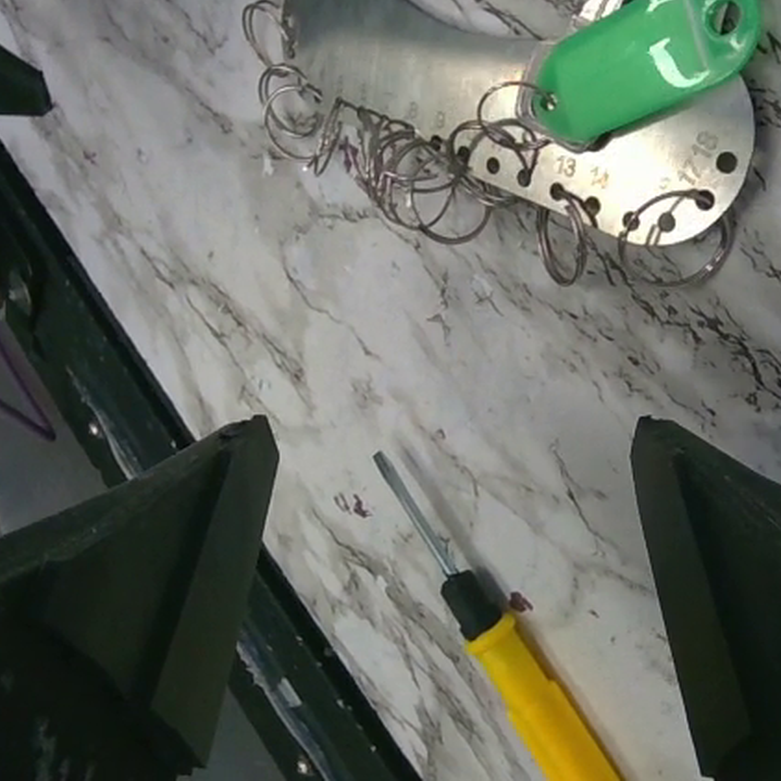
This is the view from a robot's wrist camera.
**Which way should I slide the picture under the crop box to centre the green key at (x=676, y=41), right or left?
[1] left [2] right**
[1]

**To centre the green key at (x=676, y=41), which direction would be productive to pan, right or left?
[1] left [2] right**
[2]

